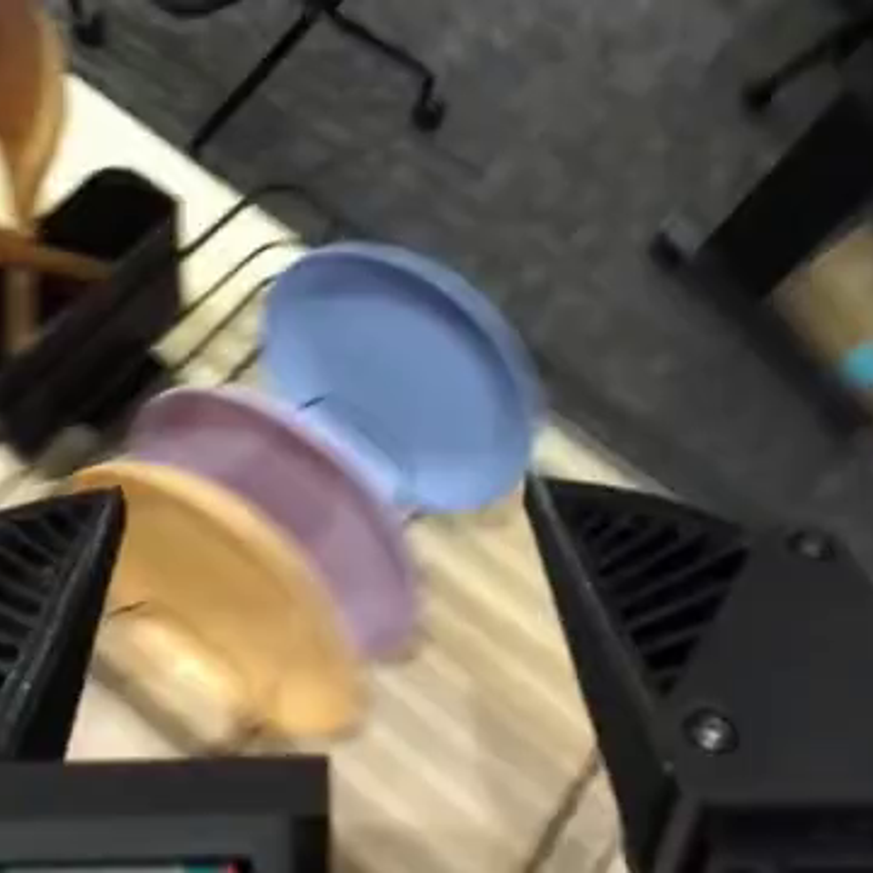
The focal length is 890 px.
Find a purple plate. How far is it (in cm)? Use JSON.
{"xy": [217, 432], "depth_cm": 44.3}
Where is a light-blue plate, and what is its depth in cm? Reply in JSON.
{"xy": [394, 352], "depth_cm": 50.8}
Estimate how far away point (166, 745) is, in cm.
49.3
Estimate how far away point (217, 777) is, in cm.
10.1
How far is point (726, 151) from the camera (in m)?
1.988
